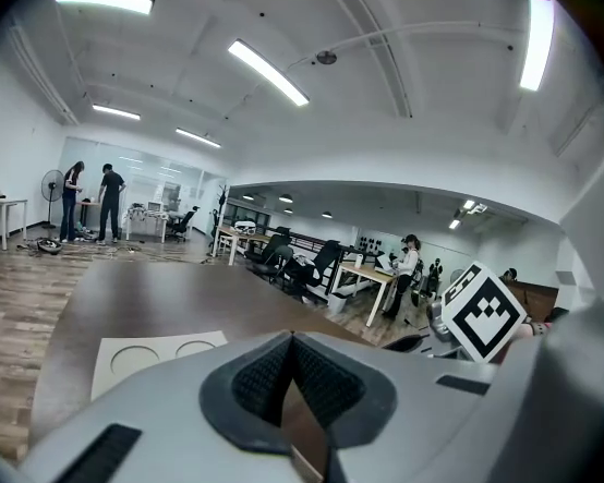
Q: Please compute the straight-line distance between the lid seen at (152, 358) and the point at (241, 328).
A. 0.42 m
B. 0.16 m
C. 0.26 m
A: C. 0.26 m
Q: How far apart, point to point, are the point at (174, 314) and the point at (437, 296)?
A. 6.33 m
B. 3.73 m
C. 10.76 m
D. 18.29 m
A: A. 6.33 m
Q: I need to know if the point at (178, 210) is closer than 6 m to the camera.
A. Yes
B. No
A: A. Yes
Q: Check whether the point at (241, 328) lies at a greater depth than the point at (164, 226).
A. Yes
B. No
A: B. No
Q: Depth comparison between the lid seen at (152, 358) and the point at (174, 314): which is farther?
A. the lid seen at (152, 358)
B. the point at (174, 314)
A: B. the point at (174, 314)
